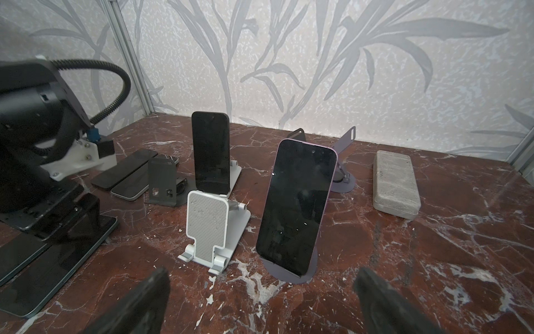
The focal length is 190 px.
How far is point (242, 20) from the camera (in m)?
0.534
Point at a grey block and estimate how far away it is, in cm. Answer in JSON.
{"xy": [396, 185], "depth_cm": 34.8}
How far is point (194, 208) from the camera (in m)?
0.262
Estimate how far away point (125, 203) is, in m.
0.385
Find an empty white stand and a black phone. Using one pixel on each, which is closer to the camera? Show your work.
Empty white stand: at (206, 220), depth ~ 25.9 cm
Black phone: at (210, 152), depth ~ 35.3 cm
Depths: 25.9 < 35.3
Answer: empty white stand
